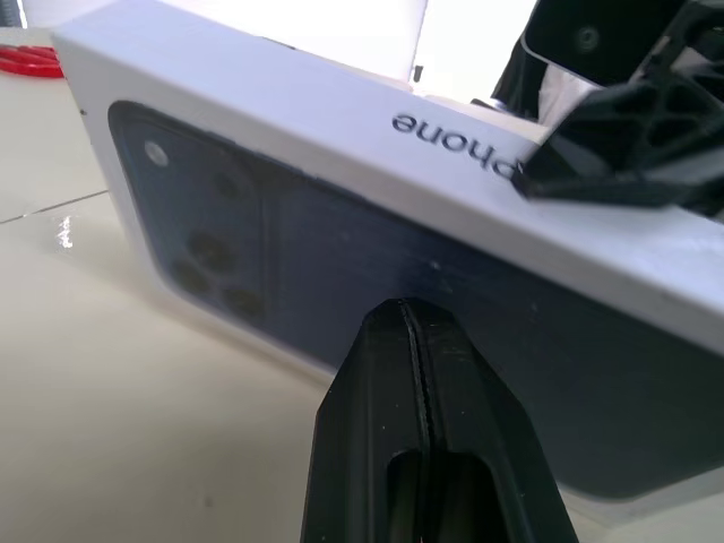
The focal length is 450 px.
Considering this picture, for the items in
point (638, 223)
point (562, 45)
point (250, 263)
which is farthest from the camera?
point (562, 45)

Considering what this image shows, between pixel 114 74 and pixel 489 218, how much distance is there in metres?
0.08

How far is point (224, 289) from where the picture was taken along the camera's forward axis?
13.2 centimetres

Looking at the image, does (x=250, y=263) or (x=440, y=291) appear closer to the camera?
(x=440, y=291)

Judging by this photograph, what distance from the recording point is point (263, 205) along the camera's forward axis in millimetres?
98

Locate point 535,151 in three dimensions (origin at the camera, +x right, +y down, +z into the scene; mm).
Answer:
(32, -22, 82)

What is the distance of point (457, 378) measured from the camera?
2.55 inches

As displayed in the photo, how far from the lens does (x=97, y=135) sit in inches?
4.12

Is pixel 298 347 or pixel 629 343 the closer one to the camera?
pixel 629 343

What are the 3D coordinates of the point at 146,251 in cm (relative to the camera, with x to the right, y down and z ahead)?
(-6.7, -0.6, 13.7)

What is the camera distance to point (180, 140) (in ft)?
0.31

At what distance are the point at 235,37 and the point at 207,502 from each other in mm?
119

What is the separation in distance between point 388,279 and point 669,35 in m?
0.13

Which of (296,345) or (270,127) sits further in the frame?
(296,345)

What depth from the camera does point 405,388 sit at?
0.06 meters

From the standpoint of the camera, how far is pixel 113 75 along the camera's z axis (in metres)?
0.09

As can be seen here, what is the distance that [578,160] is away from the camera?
7.9 cm

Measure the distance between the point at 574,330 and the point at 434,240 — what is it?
0.105ft

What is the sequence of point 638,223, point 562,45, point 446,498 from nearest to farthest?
1. point 446,498
2. point 638,223
3. point 562,45

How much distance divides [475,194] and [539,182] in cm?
1.2

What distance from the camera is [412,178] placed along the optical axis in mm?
79

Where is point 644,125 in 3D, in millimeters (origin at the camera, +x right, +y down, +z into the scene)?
(50, -26, 78)
